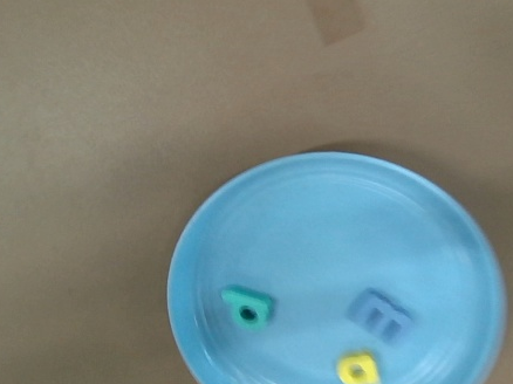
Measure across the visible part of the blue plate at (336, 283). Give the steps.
Actual size ≈ 19.6 cm
Edges: (185, 361), (485, 238)
Size in the image = √((485 - 185)² + (361 - 238)²) = 324 px
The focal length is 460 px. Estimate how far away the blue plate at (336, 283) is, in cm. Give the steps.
Distance = focal length × actual size / size in the image = 460 × 19.6 / 324 = 27.8 cm
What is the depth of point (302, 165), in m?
0.251
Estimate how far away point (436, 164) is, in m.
0.256
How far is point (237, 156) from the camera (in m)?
0.270
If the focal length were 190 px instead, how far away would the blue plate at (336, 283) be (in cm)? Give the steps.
Distance = focal length × actual size / size in the image = 190 × 19.6 / 324 = 11.5 cm
